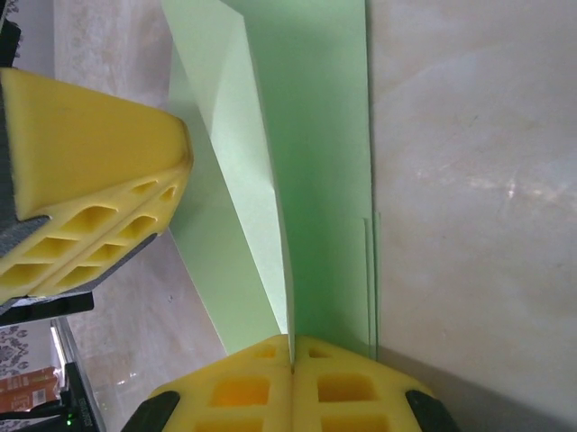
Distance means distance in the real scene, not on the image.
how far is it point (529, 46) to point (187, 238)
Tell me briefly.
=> Around 133 mm, point to point.
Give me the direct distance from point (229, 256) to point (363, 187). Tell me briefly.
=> Close to 64 mm.
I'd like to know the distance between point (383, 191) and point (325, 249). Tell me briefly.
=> Roughly 22 mm in a straight line.
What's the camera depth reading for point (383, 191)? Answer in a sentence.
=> It's about 80 mm away.
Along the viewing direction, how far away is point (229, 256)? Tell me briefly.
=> Maybe 129 mm.
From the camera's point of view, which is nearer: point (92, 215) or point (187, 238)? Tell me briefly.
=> Point (92, 215), it seems.
